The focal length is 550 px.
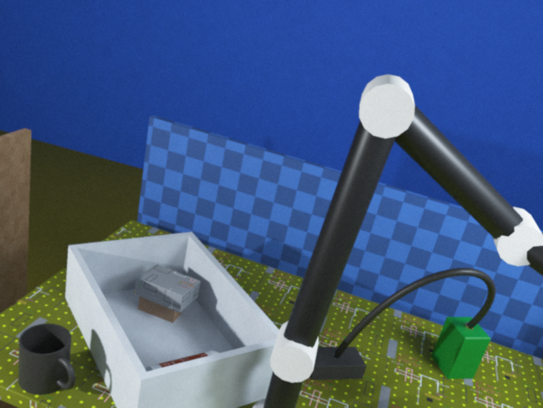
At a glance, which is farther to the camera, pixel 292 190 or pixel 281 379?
pixel 292 190

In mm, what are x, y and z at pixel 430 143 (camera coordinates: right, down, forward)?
(197, -75, 688)

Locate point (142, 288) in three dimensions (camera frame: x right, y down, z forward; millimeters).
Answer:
(-249, 163, 1073)

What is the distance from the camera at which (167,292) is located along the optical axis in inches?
41.50

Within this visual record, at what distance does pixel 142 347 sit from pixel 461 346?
61.1cm

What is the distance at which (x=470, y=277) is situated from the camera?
1.297 meters

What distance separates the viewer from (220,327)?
110.1 centimetres

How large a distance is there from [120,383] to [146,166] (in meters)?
0.703

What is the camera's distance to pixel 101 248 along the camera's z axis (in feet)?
3.558

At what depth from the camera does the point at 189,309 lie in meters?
1.146

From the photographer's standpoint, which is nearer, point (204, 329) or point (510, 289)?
point (204, 329)

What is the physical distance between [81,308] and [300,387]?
436 mm

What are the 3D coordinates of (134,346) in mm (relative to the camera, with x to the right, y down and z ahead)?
(-250, 260, 1014)

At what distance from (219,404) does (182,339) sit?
0.187 m

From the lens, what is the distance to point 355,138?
69.1 centimetres

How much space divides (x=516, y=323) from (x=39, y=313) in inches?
41.23

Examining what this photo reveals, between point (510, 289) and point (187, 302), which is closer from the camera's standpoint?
point (187, 302)

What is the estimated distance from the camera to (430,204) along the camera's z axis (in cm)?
126.5

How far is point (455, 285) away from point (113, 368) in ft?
2.671

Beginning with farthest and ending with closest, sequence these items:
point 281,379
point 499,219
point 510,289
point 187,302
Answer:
point 510,289 > point 187,302 > point 281,379 > point 499,219

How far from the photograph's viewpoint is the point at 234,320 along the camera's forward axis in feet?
3.451

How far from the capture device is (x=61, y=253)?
9.033 feet

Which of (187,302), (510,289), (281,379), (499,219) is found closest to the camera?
(499,219)
